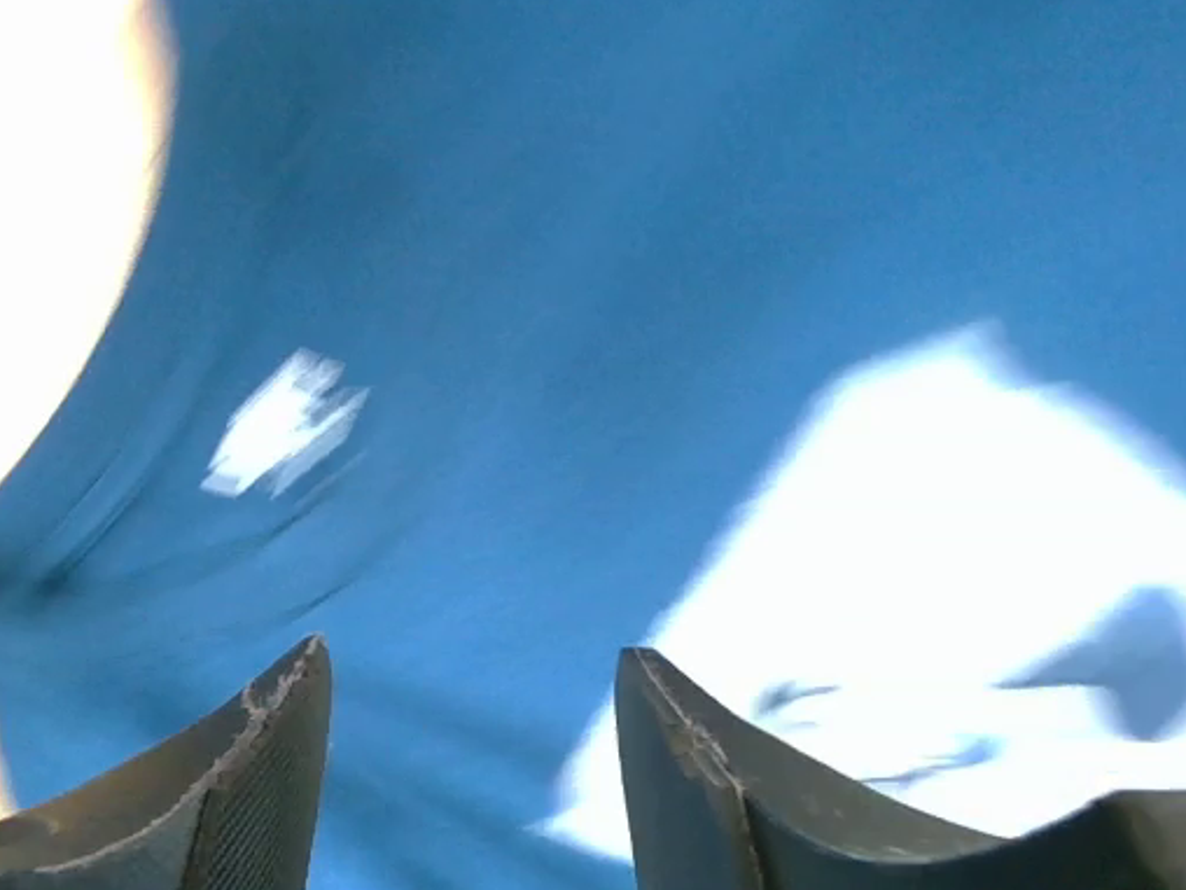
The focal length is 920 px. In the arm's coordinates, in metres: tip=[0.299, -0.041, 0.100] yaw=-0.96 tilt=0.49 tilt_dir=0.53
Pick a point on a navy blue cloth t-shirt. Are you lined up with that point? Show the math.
Navy blue cloth t-shirt: pixel (780, 335)
Spot straight below the gripper: (465, 476)
Offset right in the picture ~ 0.081 m
Offset up in the picture ~ 0.037 m
Picture right, in the arm's axes = (cos(yaw), sin(yaw)) = (cos(-0.96), sin(-0.96)) = (0.574, -0.819)
Picture up, in the arm's axes = (-sin(yaw), cos(yaw)) = (0.819, 0.574)
Move = offset right * picture right + offset up * picture up = 0.081 * (0.574, -0.819) + 0.037 * (0.819, 0.574) = (0.077, -0.045) m
Target = tip + move = (0.299, -0.041) + (0.077, -0.045) = (0.376, -0.086) m
Distance to move = sqrt(0.077**2 + (-0.045)**2) = 0.089 m
Lined up (within 0.02 m)? 0.089 >= 0.02, so no
